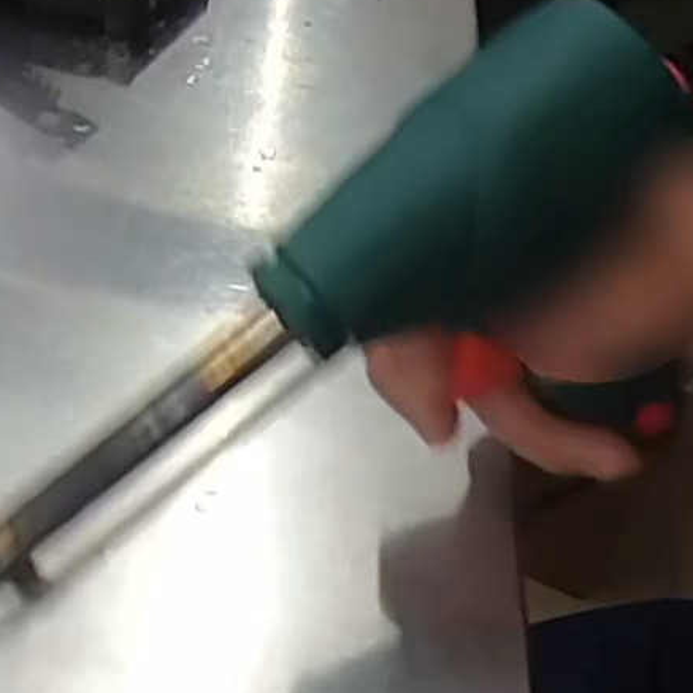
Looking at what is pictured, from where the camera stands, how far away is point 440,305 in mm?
205

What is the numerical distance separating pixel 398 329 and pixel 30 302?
7.62 inches

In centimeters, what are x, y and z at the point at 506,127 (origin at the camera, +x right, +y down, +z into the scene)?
(3.0, -4.1, 19.0)

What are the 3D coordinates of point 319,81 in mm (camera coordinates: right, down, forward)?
(-13, -121, 450)

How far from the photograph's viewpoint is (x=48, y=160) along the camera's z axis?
0.404 m

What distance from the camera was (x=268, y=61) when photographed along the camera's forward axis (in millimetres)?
459

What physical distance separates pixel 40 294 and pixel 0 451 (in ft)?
0.240

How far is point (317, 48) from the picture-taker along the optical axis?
1.540 ft

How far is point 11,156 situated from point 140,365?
0.143 m

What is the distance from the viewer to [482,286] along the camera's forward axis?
20.6cm

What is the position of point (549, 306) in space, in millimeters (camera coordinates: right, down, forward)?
(43, -8, 212)

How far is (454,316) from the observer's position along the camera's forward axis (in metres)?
0.208

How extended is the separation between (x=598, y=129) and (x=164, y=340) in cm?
18.2

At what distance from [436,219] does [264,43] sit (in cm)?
30.5

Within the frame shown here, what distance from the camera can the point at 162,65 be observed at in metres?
0.459

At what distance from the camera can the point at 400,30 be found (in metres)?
0.491

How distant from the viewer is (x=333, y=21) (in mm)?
490
